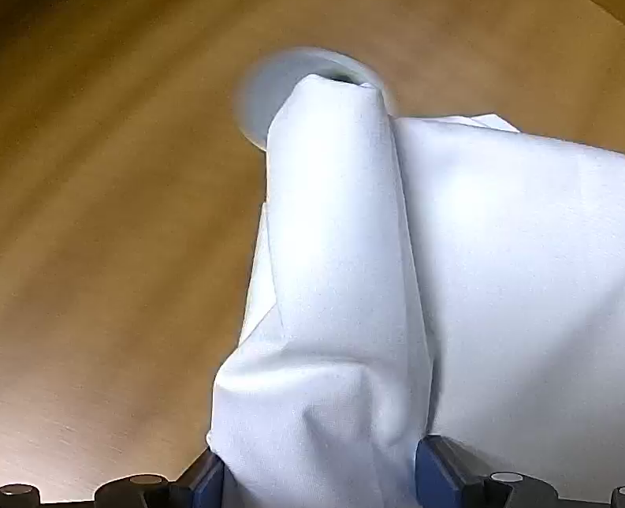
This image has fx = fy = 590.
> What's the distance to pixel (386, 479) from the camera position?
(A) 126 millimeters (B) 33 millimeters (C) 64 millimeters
A
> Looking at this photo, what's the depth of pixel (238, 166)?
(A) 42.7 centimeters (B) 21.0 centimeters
B
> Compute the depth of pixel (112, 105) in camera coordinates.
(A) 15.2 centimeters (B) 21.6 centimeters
B
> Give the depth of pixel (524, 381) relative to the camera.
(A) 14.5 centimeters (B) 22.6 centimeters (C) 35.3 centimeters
A
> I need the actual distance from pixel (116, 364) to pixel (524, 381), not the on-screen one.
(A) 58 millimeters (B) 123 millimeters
B
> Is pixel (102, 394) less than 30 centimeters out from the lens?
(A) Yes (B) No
A
